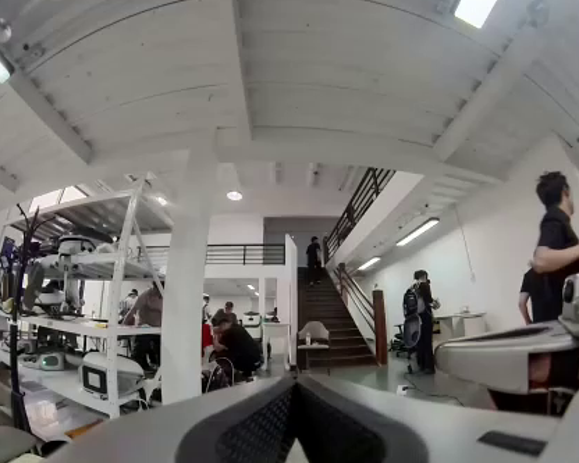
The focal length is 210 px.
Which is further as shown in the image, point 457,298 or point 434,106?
point 457,298

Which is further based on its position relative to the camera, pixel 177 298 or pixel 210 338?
pixel 210 338

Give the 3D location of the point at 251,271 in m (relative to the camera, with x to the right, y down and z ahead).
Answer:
(-1.153, 1.194, 6.159)

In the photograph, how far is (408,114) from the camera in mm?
1625

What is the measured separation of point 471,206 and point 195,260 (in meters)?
3.51

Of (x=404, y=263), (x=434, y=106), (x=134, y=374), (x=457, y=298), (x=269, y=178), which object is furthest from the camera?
(x=269, y=178)

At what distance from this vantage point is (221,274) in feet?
19.84

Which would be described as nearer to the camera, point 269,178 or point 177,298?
point 177,298

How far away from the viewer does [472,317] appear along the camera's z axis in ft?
6.55

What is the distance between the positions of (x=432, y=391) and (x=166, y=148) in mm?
3318

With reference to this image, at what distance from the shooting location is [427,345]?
2098 millimetres

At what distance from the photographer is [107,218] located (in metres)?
1.25

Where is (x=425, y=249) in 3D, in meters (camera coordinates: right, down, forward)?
(2.498, 0.253, 3.495)

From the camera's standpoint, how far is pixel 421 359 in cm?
209.5

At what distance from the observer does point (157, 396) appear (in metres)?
1.10

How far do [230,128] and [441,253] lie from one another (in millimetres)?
3519

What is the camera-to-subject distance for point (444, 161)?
73.53 inches

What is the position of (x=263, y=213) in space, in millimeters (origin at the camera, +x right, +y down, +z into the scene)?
(-826, -598, 6851)

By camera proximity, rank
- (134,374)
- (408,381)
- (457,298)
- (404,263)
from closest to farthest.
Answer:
(134,374), (408,381), (457,298), (404,263)

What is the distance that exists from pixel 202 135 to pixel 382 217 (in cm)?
266.9

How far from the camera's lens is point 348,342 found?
3.12m

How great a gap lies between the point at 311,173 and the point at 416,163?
14.919 ft

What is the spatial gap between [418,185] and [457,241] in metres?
1.35
